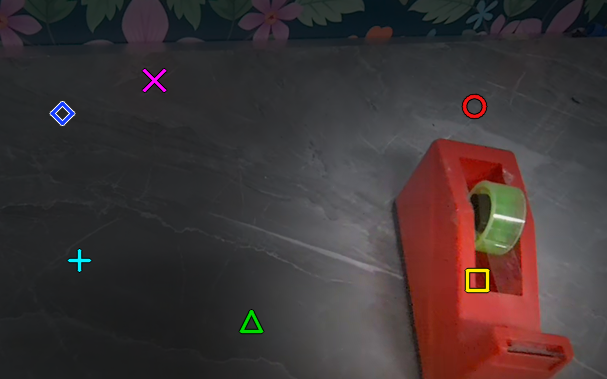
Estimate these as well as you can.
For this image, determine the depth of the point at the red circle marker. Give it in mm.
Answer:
510 mm
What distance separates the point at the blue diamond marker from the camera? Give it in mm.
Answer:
366 mm
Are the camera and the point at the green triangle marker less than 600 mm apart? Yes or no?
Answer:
yes
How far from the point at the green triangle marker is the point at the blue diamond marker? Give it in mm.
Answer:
213 mm
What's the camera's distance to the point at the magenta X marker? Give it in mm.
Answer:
414 mm
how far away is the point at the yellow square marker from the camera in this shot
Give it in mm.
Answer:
298 mm
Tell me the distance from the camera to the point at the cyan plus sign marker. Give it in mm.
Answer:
293 mm
